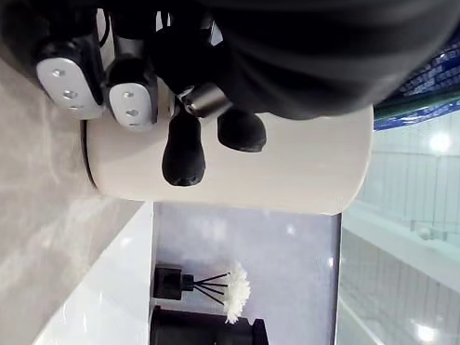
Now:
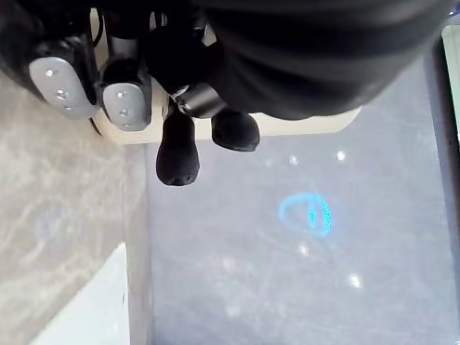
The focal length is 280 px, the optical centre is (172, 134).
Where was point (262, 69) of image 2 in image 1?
on the gripper
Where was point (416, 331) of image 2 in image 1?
[306, 255]
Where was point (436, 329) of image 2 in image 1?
[317, 256]
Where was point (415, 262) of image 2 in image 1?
[311, 218]
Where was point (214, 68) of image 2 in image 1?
on the gripper
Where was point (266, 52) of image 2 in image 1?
on the gripper
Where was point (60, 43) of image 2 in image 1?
on the gripper
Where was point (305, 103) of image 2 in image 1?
on the gripper
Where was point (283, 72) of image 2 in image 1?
on the gripper
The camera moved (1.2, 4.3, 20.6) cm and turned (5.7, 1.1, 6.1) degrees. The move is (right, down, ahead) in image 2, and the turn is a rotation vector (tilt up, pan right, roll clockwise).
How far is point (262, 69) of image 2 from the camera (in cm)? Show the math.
Same point in image 1: it moves with the camera, so can't triangulate
Estimated depth ~ 6.4 cm
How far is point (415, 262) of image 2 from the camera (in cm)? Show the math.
Same point in image 1: (311, 218)
Lens distortion: small
Without the rotation = (311, 218) rotated by (-5.7, -1.1, -6.1) degrees = (319, 233)
Disparity in x = 319 - 415 = -96 px
Pixels from centre = 319 - 172 = 147 px
Depth = (focal length * move right - pixels from centre * move ahead) / disparity = (280 * 1.2 - 147 * 20.6) / (-96) = (336 - 3028.2) / (-96) = -2692.2 / (-96) = 28.0 cm
